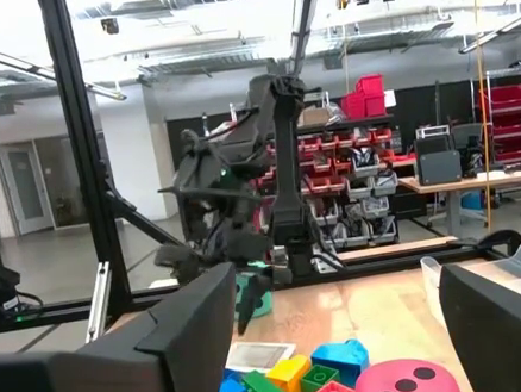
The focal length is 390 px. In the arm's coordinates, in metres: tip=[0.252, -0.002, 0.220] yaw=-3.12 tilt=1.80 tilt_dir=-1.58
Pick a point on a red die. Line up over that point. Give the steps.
Red die: at (407, 390)
Going straight down, the gripper lands: below the picture
Gap right in the picture ≈ 0.045 m
Gap up in the picture ≈ 0.160 m
Picture right, in the arm's axes = (cos(yaw), sin(yaw)) = (cos(-3.12), sin(-3.12)) = (-1.000, -0.022)
Picture up, in the arm's axes = (-sin(yaw), cos(yaw)) = (0.022, -1.000)
Move = gap right × picture right + gap up × picture up = 0.045 × (-1.000, -0.022) + 0.160 × (0.022, -1.000) = (-0.041, -0.161) m
Target = tip + move = (0.252, -0.002) + (-0.041, -0.161) = (0.211, -0.163) m
Length of the move = √((-0.041)² + (-0.161)²) = 0.166 m
Lined up before the move (within 0.02 m)? 0.166 ≥ 0.02, so no
